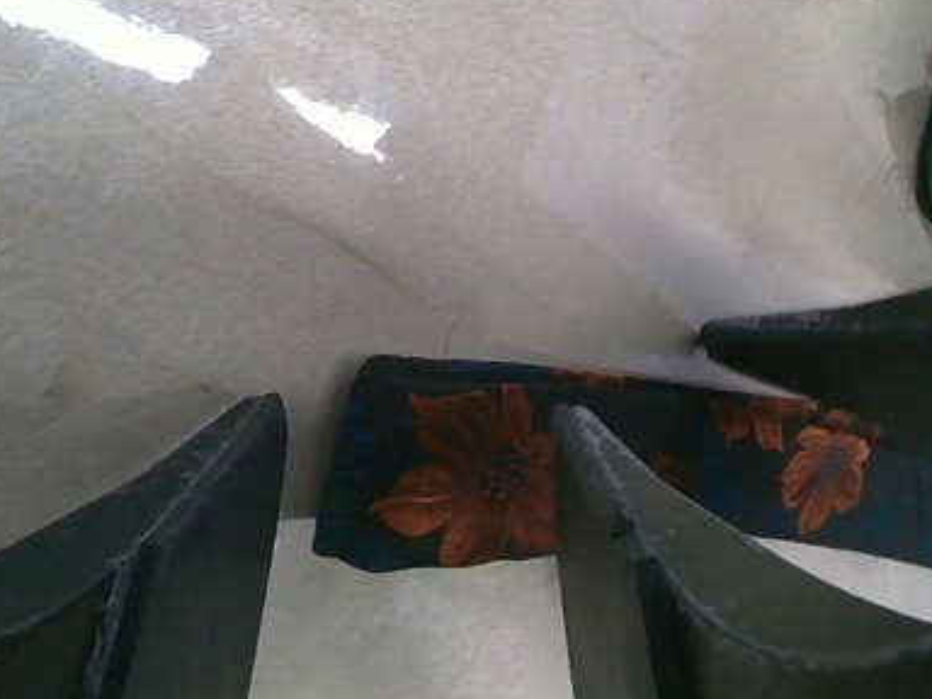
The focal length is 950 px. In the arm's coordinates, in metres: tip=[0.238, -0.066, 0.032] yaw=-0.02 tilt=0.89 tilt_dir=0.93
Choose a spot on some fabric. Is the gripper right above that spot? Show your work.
Fabric: at (442, 452)
Going straight down, the gripper lands at: (356, 393)
Error right in the picture ≈ 0.013 m
Error up in the picture ≈ -0.012 m
Picture right, in the arm's axes = (cos(yaw), sin(yaw)) = (cos(-0.02), sin(-0.02)) = (1.000, -0.020)
Picture up, in the arm's axes = (-sin(yaw), cos(yaw)) = (0.020, 1.000)
Move = error right · picture right + error up · picture up = 0.013 · (1.000, -0.020) + (-0.012) · (0.020, 1.000) = (0.013, -0.012) m
Target = tip + move = (0.238, -0.066) + (0.013, -0.012) = (0.251, -0.078) m
Distance to move = √(0.013² + (-0.012)²) = 0.018 m
Lined up (within 0.02 m)? 0.018 < 0.02, so yes
